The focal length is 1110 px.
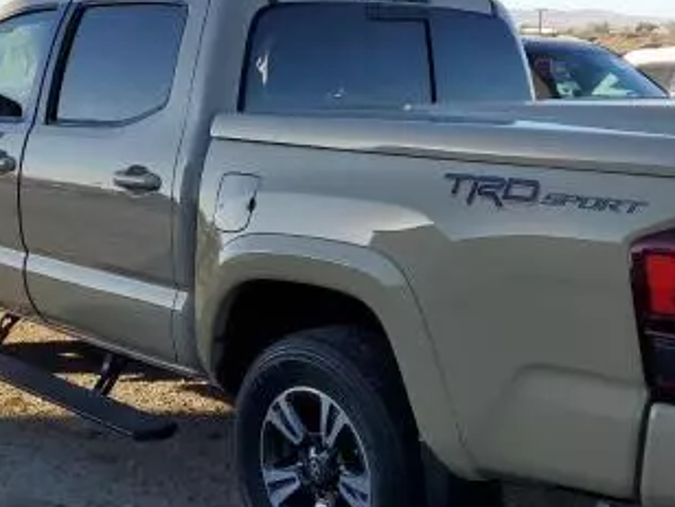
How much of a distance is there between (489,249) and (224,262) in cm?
110

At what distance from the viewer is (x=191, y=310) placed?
3950mm

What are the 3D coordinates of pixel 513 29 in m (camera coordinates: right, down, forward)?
(0.79, -1.00, 4.96)

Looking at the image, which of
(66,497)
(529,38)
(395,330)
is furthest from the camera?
(529,38)

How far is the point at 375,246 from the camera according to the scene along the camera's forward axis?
3162mm

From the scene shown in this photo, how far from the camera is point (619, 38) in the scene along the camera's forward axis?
2844 inches

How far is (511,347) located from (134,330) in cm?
186

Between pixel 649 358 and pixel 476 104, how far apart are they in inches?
65.7

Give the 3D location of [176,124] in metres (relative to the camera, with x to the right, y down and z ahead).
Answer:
(-0.55, -0.45, 3.91)

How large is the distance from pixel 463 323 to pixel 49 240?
224 cm

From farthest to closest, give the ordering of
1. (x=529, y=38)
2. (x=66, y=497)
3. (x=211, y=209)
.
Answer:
(x=529, y=38) > (x=66, y=497) > (x=211, y=209)

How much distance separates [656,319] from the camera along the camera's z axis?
2.58 meters

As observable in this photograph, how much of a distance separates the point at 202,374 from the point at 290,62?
117cm

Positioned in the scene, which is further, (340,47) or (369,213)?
(340,47)

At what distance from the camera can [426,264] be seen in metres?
3.01

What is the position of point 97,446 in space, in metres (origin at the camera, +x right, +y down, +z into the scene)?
(-1.08, 0.87, 5.06)

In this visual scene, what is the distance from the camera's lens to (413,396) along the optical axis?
124 inches

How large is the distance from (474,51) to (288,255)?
171cm

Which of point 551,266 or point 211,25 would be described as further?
point 211,25

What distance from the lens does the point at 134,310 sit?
4212 mm

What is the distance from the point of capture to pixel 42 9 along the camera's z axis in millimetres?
4816

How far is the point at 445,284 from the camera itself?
2.97 metres
